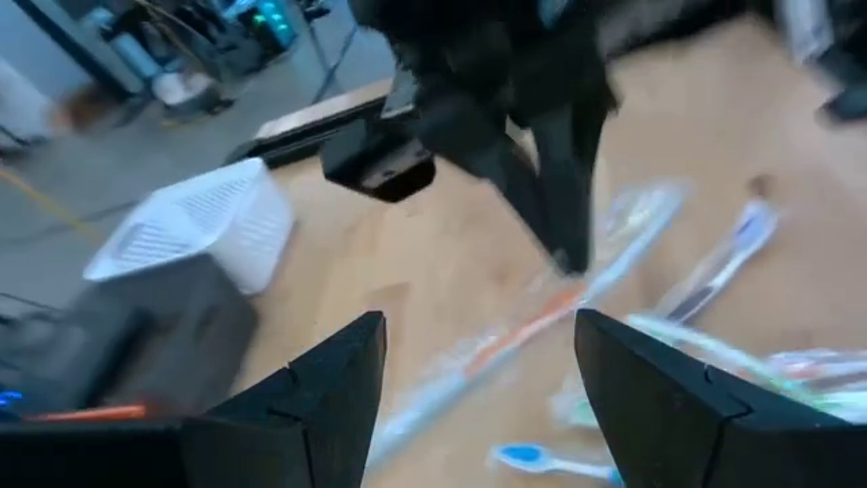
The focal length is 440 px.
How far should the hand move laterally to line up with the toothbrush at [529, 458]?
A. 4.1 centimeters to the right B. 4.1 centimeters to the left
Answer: A.
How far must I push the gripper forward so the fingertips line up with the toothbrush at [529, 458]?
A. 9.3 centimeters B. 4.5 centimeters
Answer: A.
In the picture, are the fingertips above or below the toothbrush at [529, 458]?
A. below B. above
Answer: B.
